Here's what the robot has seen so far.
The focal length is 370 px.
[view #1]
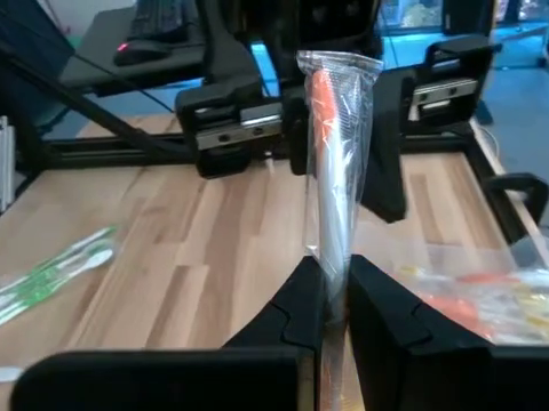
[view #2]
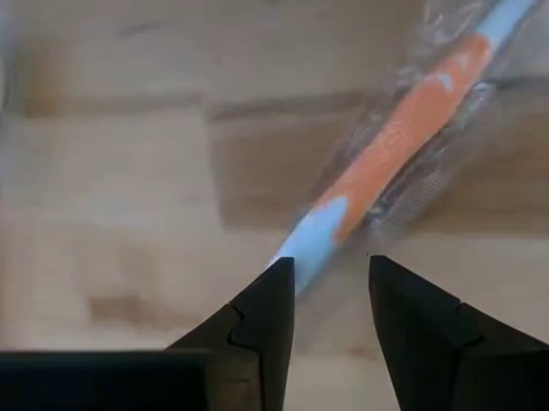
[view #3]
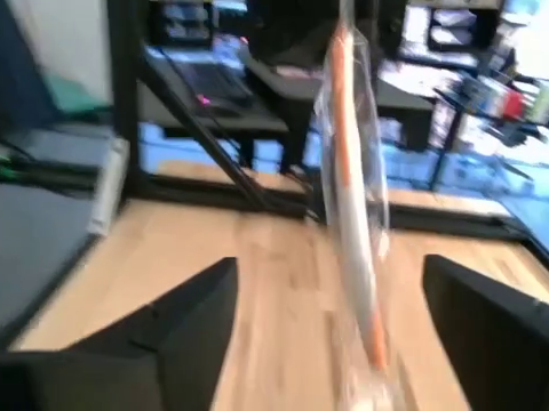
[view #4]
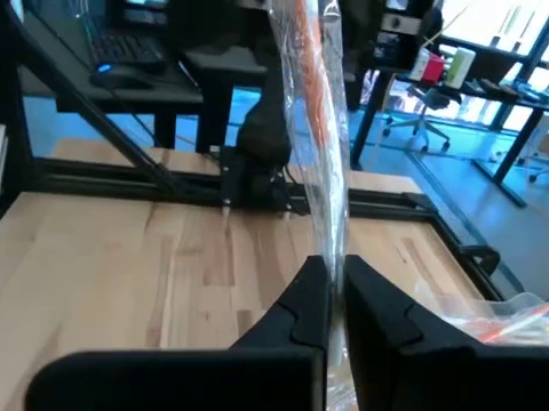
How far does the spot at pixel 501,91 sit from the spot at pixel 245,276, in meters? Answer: 2.602 m
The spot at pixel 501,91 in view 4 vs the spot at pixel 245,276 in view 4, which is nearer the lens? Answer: the spot at pixel 245,276 in view 4
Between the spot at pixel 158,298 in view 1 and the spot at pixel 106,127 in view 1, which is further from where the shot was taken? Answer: the spot at pixel 106,127 in view 1
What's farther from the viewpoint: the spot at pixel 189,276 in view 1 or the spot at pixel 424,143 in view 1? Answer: the spot at pixel 424,143 in view 1
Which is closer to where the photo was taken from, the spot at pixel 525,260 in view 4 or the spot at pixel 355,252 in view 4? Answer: the spot at pixel 355,252 in view 4
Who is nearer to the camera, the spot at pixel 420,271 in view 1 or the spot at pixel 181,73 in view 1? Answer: the spot at pixel 420,271 in view 1
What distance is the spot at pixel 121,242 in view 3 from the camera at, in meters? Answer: 0.542 m
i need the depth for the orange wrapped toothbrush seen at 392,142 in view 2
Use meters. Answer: 0.096 m
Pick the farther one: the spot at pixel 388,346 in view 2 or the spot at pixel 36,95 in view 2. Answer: the spot at pixel 36,95 in view 2
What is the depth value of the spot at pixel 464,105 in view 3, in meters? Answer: 2.279 m
